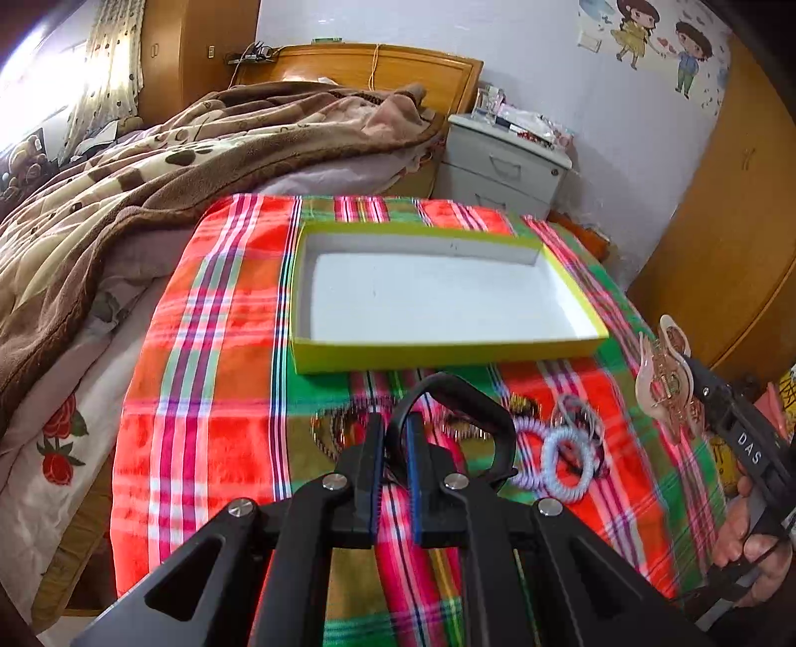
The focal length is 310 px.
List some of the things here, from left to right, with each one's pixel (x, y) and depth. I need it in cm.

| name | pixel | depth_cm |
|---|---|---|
| beaded bracelet | [341, 419] | 18.4 |
| gray nightstand | [484, 164] | 80.8 |
| light blue hair tie | [578, 438] | 18.6 |

